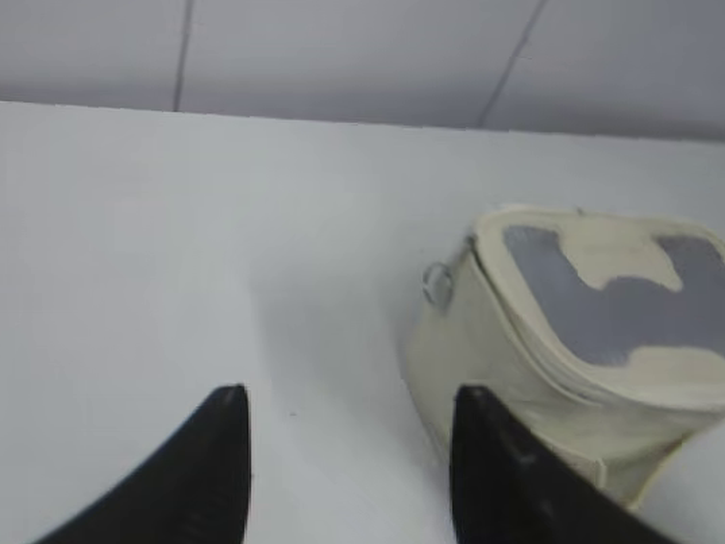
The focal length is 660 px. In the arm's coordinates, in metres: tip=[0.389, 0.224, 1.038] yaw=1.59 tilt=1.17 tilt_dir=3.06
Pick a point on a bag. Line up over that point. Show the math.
Bag: at (497, 351)
Where the gripper would land: below the picture
Error right in the picture ≈ 0.132 m
Error up in the picture ≈ 0.168 m
Picture right, in the arm's axes = (cos(yaw), sin(yaw)) = (cos(1.59), sin(1.59)) = (-0.019, 1.000)
Picture up, in the arm's axes = (-sin(yaw), cos(yaw)) = (-1.000, -0.019)
Move = error right * picture right + error up * picture up = 0.132 * (-0.019, 1.000) + 0.168 * (-1.000, -0.019) = (-0.171, 0.129) m
New position = tip + move = (0.389, 0.224) + (-0.171, 0.129) = (0.218, 0.353) m
Length of the move = sqrt((-0.171)^2 + 0.129^2) = 0.214 m
Lined up to begin with (within 0.02 m)? 0.214 >= 0.02, so no
